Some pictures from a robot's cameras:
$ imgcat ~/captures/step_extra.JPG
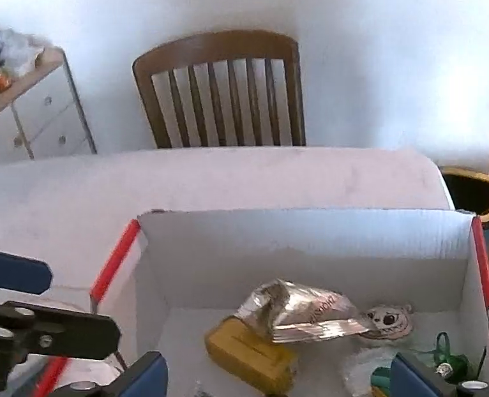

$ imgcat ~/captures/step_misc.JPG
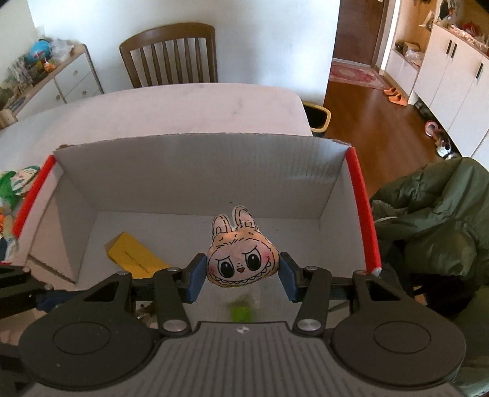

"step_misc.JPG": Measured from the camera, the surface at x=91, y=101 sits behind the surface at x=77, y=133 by 68 mm.
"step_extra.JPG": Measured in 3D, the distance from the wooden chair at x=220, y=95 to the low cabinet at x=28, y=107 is 545 mm.
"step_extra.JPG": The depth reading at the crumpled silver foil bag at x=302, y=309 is 322 mm.
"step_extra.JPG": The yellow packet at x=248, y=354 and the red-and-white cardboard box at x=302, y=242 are 99 mm apart.
